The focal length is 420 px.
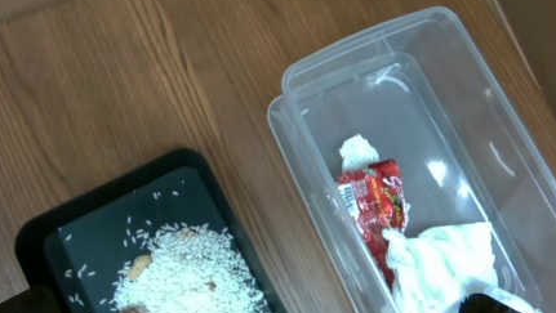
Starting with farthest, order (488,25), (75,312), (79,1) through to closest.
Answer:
(488,25) → (79,1) → (75,312)

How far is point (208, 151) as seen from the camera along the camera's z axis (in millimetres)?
439

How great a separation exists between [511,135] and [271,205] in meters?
0.238

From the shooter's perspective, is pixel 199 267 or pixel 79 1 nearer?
pixel 199 267

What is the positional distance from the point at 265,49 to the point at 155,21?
0.413 ft

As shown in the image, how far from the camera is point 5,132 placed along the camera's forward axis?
404mm

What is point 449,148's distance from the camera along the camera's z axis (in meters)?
0.482

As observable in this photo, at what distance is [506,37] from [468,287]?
31.6 cm

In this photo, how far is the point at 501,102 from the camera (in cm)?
39.1

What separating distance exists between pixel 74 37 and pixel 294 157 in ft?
0.882

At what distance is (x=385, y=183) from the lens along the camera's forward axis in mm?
411

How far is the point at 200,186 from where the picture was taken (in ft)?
1.398

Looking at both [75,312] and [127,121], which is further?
[127,121]

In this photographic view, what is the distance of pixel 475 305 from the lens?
91 mm

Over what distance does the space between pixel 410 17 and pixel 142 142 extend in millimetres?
289

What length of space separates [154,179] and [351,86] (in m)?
0.239

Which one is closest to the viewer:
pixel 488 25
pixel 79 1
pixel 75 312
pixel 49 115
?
pixel 75 312

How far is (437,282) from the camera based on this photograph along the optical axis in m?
0.406

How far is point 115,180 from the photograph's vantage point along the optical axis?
16.00 inches

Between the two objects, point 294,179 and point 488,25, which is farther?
point 488,25

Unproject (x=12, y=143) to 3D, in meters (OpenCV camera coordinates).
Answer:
(-0.264, -0.013, 0.403)

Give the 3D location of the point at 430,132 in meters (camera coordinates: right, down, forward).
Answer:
(0.172, -0.028, 0.483)

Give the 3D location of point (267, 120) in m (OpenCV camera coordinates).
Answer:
(-0.012, -0.039, 0.458)
